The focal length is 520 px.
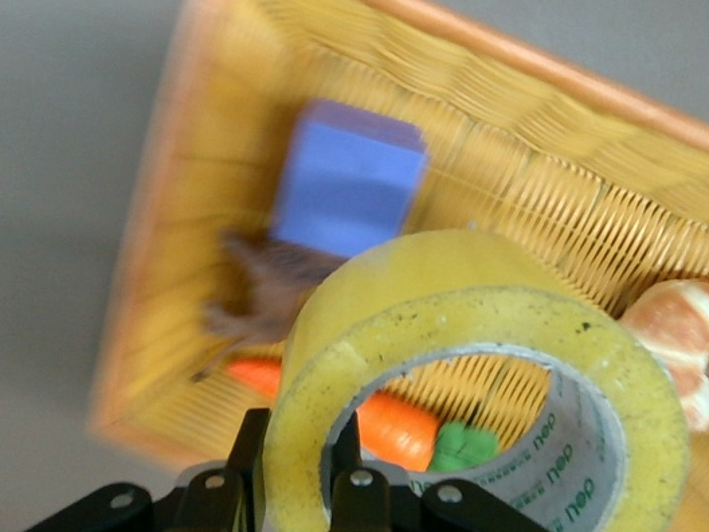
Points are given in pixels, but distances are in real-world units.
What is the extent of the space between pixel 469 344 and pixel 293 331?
6.6 centimetres

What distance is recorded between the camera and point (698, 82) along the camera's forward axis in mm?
280

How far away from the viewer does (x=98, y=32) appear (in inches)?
11.13

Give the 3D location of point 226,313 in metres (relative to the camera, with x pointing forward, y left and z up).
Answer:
(0.317, 0.079, -0.029)

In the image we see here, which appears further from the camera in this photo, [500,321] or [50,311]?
[50,311]

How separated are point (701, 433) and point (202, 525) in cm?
34.7

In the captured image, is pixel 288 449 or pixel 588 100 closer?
pixel 288 449

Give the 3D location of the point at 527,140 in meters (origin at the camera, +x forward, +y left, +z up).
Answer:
(0.289, -0.096, 0.070)

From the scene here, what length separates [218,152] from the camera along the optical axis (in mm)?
270

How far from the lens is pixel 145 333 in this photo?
287 mm

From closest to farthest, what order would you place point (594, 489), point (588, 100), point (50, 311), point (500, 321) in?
1. point (500, 321)
2. point (594, 489)
3. point (588, 100)
4. point (50, 311)

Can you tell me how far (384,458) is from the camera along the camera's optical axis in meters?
0.328

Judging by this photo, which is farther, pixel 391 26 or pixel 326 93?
pixel 326 93

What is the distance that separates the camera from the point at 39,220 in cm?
31.9

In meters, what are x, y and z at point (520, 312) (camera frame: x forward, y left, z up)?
(0.117, -0.037, -0.010)

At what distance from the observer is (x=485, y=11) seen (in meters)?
0.273

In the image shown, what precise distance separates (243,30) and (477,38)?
0.355 ft

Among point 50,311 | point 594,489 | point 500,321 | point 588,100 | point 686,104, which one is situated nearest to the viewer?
point 500,321

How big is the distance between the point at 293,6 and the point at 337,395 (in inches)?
7.59

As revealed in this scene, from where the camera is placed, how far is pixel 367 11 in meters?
0.223

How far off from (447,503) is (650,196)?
0.830 feet

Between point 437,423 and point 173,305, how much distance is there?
0.590 ft

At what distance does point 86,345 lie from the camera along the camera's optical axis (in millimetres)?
346
